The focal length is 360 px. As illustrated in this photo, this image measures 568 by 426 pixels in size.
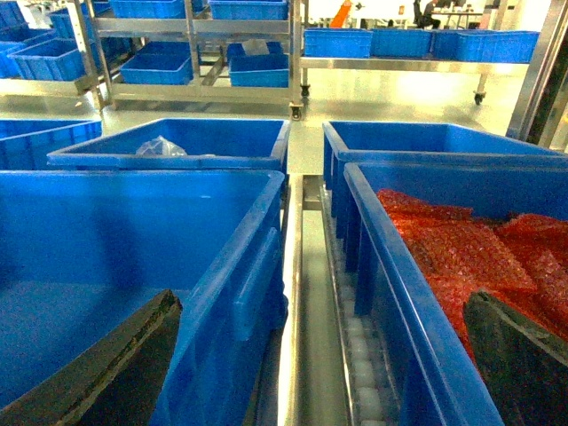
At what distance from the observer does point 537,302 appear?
0.36 metres

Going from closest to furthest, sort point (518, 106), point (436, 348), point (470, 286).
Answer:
1. point (436, 348)
2. point (470, 286)
3. point (518, 106)

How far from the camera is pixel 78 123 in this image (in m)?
0.90

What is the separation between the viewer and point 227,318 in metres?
0.20

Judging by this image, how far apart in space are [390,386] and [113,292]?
1.188ft

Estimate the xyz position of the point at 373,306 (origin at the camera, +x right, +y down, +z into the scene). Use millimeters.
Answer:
(98, 102, 421)

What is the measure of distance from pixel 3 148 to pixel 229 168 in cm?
47.9

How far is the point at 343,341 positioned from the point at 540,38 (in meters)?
0.73

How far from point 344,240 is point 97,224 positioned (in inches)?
14.35

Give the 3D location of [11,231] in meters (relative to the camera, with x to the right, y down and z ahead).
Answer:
(-0.367, 0.014, 0.465)

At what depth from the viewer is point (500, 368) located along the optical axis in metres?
0.09

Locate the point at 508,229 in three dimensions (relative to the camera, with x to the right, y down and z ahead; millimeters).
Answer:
(273, 11, 442)

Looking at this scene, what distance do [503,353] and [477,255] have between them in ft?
1.17

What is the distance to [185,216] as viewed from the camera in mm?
426

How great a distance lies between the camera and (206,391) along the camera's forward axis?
0.19 m

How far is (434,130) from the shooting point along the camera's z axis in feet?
3.16

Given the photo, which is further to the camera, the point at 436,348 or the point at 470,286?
the point at 470,286

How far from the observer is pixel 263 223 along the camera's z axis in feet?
0.91

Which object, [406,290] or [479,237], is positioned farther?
[479,237]

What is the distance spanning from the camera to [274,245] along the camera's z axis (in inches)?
11.76

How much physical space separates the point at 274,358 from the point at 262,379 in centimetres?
2.6

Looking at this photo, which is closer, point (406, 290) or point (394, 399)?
point (406, 290)

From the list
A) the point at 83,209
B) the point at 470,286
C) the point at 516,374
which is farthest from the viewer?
the point at 83,209
